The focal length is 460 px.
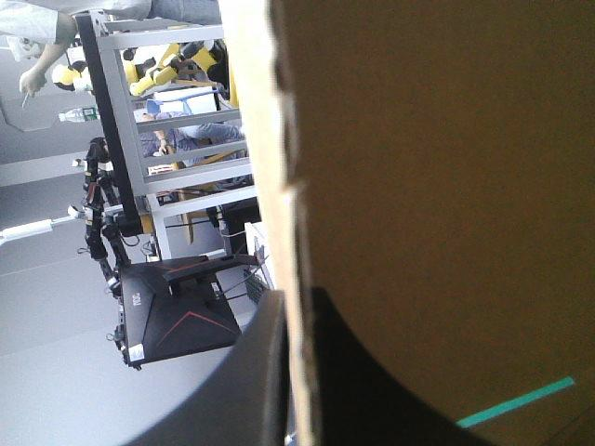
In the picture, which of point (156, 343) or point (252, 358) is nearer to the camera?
point (252, 358)

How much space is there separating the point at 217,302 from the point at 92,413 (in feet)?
3.57

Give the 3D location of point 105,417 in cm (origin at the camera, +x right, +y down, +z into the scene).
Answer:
(-93.1, 108.4, 230.6)

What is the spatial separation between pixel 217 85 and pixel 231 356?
3710mm

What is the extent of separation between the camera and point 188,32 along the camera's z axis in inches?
68.82

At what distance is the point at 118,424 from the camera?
2.28m

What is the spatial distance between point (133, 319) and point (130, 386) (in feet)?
3.23

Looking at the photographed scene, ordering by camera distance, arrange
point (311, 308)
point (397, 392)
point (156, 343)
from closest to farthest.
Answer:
point (397, 392), point (311, 308), point (156, 343)

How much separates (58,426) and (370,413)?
2696mm

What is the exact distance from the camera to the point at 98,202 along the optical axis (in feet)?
6.43

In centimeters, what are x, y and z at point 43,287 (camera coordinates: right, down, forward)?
(-160.8, 56.7, 298.8)

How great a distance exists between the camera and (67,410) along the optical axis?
2.33 m

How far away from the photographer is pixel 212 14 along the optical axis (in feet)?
6.86

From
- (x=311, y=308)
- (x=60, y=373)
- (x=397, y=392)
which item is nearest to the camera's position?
(x=397, y=392)

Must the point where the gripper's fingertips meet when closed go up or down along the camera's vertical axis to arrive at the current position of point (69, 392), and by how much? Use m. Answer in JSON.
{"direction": "down", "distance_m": 0.969}

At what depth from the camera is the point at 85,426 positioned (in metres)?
2.26

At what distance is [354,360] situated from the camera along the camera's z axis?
0.267ft

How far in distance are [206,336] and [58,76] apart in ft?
6.99

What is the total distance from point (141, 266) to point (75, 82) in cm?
143.0

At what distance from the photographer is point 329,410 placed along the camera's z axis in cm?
6.7

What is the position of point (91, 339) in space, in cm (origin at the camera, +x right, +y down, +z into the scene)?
(-116.9, 81.3, 269.0)

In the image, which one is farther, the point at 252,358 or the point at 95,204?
the point at 95,204

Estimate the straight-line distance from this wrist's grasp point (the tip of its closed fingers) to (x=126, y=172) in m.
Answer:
1.76

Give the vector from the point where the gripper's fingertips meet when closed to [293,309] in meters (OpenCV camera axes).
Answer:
(-0.002, -0.006, -0.015)

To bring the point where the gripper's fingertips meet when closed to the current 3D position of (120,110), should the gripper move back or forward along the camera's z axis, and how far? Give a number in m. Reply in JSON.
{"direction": "forward", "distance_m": 1.552}

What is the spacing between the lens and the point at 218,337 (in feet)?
5.38
